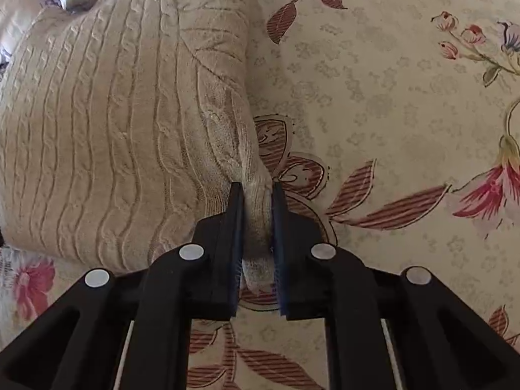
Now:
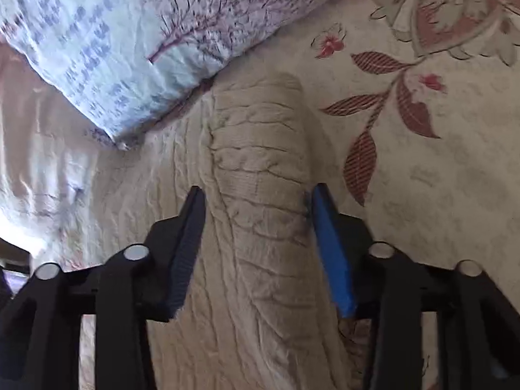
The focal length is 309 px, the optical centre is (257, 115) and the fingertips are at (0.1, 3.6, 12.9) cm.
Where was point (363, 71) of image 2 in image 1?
out of view
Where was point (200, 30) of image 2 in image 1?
out of view
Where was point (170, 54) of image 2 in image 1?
out of view
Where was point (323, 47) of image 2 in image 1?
out of view
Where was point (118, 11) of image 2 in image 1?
out of view
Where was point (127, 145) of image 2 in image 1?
[75, 11]
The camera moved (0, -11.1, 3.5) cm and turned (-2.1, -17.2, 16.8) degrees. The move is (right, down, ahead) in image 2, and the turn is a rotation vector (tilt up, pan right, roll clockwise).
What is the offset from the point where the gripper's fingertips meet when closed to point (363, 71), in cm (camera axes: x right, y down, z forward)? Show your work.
In image 1: out of view, so can't triangulate
Depth: about 17.5 cm
Right of the camera: about 6.3 cm
Down from the camera: about -2.6 cm
From the fingertips = (right, down, depth) - fingertips = (6.3, -2.6, 17.5) - (0.1, 3.6, 12.9) = (6.2, -6.2, 4.6) cm
Would the fingertips close on that exact spot? no
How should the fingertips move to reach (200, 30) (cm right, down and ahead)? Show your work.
In image 1: out of view, so can't triangulate
Depth: about 19.8 cm
Right of the camera: about -3.8 cm
Down from the camera: about -5.7 cm
From the fingertips = (right, down, depth) - fingertips = (-3.8, -5.7, 19.8) - (0.1, 3.6, 12.9) = (-3.9, -9.3, 6.9) cm
Would the fingertips close on that exact spot? no
